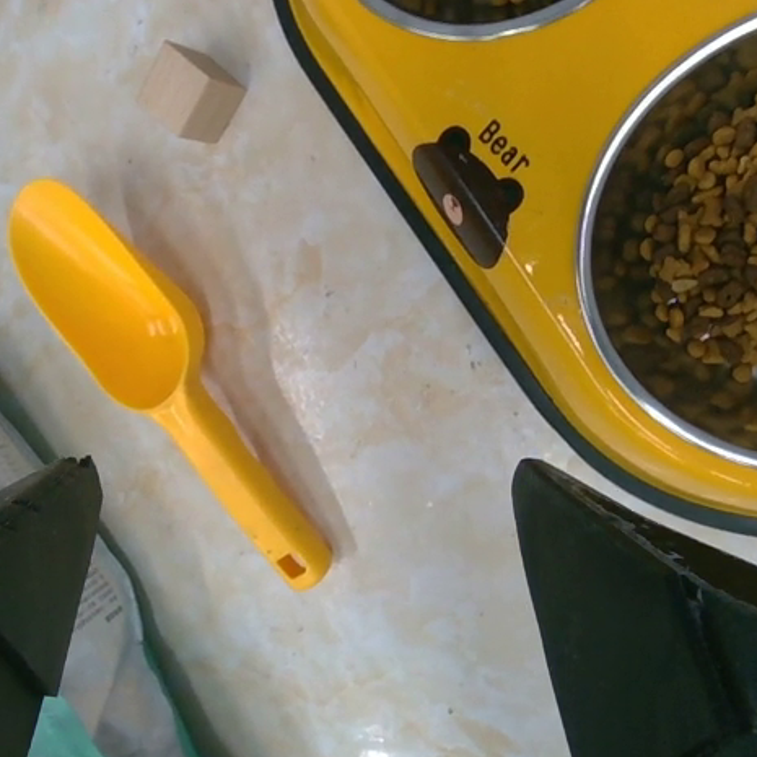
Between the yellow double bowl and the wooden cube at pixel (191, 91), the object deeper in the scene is the wooden cube.
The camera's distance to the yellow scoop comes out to 0.347 meters.
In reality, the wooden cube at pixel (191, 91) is 0.040 meters wide.
